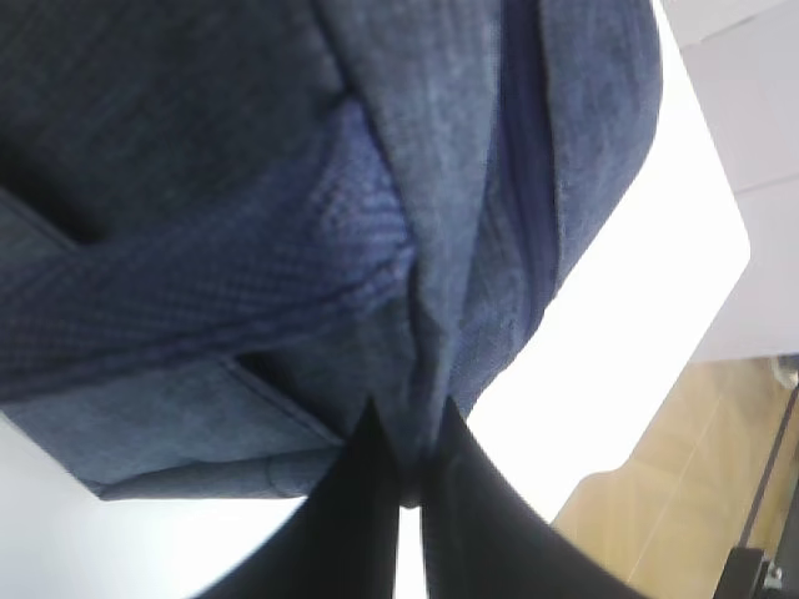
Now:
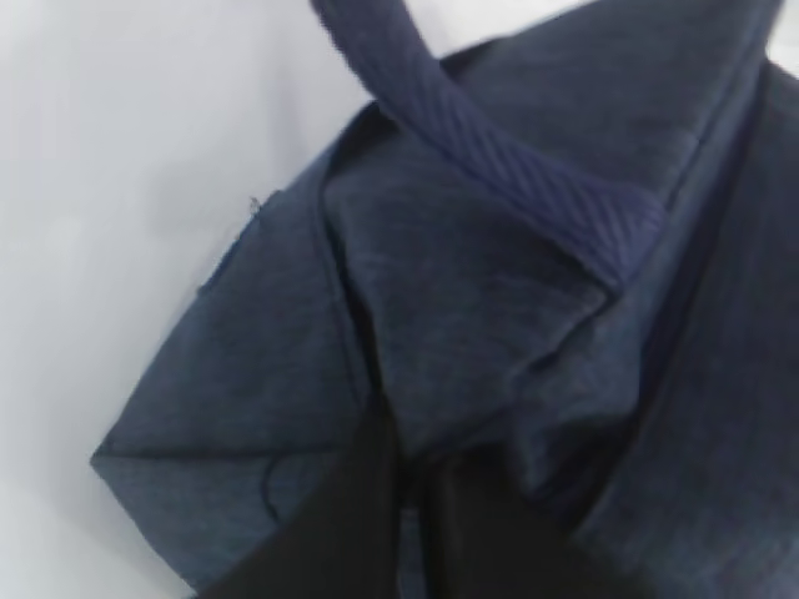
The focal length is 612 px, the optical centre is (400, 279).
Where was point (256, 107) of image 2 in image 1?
out of view
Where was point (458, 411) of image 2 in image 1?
moved
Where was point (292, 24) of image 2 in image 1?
out of view
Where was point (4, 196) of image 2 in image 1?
out of view
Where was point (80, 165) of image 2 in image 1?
out of view
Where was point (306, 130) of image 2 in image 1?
out of view
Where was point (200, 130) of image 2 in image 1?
out of view
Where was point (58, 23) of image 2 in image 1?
out of view
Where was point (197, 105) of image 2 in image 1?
out of view
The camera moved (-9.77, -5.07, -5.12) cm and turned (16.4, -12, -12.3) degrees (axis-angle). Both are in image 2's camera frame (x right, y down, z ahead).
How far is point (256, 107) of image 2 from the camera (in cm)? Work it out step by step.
In image 1: out of view, so can't triangulate
Estimated depth ≈ 25.8 cm
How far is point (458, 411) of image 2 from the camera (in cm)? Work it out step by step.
In image 1: it moved, so can't triangulate
Estimated depth ≈ 8.8 cm
